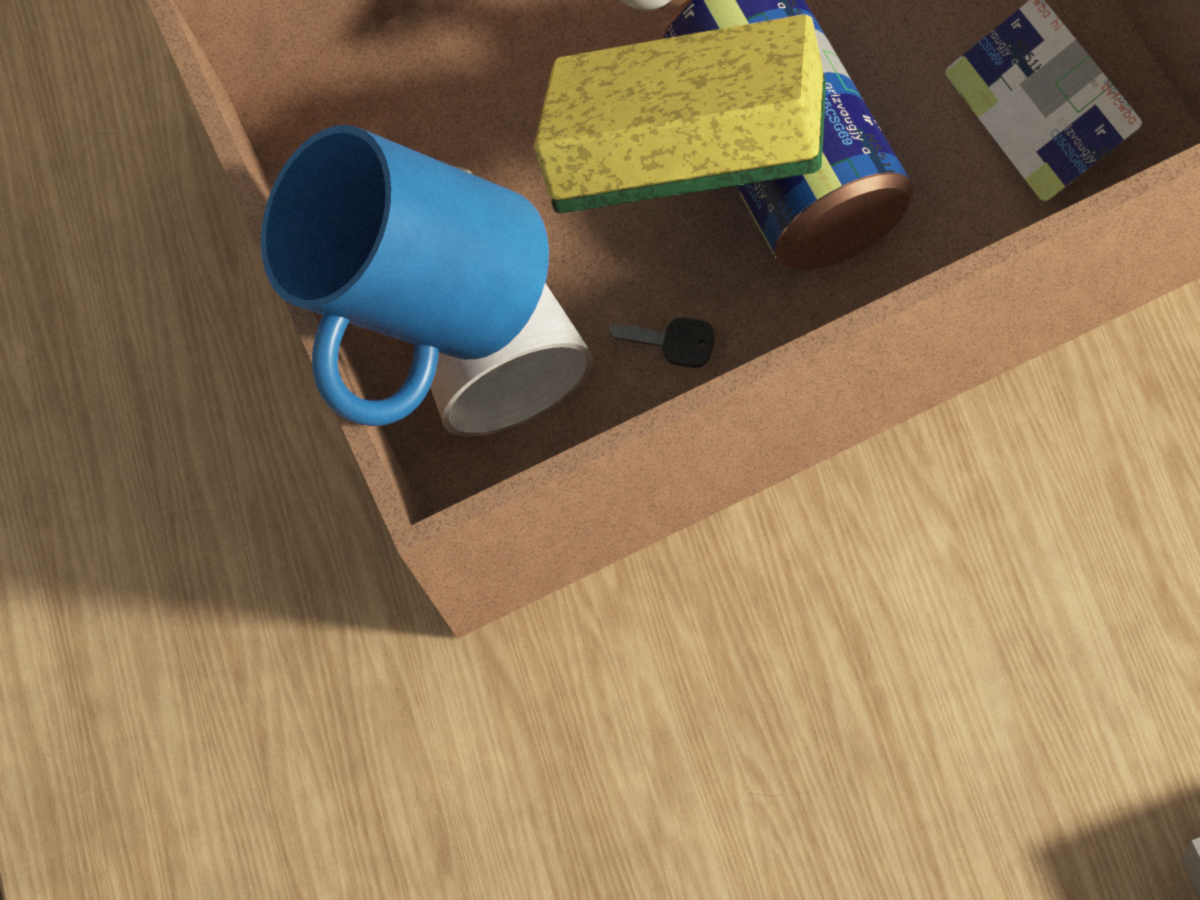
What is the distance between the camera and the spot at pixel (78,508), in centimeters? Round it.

About 105 centimetres.

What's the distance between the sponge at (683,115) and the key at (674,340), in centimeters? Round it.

About 13 centimetres.

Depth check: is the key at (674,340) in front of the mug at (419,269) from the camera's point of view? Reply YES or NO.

NO.

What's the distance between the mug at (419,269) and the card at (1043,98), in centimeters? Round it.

About 32 centimetres.

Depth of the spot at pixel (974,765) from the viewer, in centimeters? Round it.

About 96 centimetres.

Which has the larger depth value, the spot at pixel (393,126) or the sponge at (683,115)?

The spot at pixel (393,126).

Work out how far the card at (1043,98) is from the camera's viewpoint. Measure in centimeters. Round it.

About 103 centimetres.

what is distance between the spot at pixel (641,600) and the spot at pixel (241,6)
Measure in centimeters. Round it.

About 32 centimetres.

